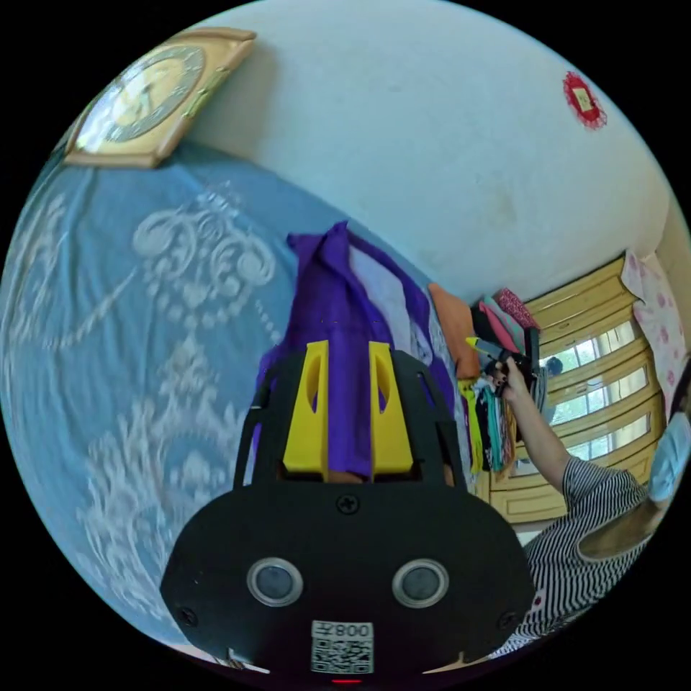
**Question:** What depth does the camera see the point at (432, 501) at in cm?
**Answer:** Approx. 4.6 centimetres

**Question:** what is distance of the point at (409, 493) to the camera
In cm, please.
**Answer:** Approx. 4.8 centimetres

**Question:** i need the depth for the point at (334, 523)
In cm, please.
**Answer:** Approx. 4.2 centimetres

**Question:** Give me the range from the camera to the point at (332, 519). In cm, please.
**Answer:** Approx. 4.3 centimetres

